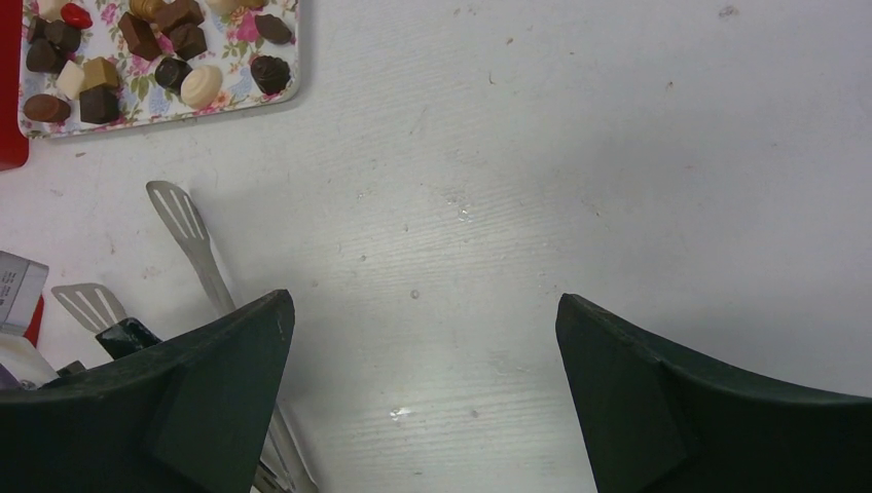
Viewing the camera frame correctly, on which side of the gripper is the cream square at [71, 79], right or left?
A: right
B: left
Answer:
B
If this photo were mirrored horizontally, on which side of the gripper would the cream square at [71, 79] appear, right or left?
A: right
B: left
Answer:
A
